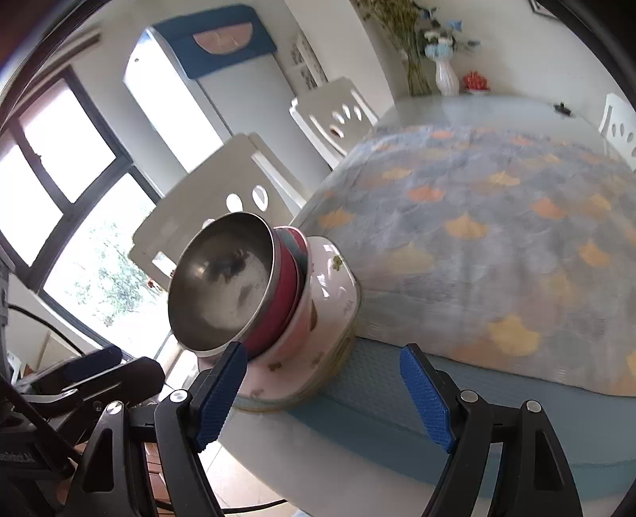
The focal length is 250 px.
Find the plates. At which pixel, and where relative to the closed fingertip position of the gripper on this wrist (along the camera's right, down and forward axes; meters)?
[322,342], offset (0.001, 0.015, 0.077)

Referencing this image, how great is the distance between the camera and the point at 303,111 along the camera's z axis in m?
0.509

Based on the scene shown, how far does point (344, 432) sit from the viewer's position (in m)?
0.183

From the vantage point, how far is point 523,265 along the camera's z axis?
195 mm

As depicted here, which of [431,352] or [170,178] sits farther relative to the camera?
[170,178]

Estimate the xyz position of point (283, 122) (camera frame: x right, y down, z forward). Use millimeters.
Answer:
(-175, -757, 978)

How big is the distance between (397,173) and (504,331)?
1.030ft

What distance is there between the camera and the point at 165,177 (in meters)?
1.083

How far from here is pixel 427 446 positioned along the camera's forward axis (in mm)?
146

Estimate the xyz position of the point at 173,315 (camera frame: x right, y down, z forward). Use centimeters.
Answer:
(-12.6, 2.9, 18.3)

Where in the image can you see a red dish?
(475, 84)

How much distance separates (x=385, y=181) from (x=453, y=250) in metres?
0.192

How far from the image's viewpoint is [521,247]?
0.206 metres

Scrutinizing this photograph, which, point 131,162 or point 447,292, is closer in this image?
point 447,292

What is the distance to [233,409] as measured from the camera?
9.57 inches

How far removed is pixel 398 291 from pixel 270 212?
0.341 metres

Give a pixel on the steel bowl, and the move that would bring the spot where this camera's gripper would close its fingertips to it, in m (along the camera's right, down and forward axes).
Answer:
(223,278), offset (-0.088, -0.040, 0.080)

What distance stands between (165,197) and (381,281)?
370mm

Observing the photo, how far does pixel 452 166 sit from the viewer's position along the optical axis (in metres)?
0.338

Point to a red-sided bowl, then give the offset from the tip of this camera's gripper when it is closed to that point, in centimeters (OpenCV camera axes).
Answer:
[284, 302], offset (-2.5, -2.2, 3.7)

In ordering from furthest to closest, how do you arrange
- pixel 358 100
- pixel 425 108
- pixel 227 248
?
pixel 358 100
pixel 425 108
pixel 227 248
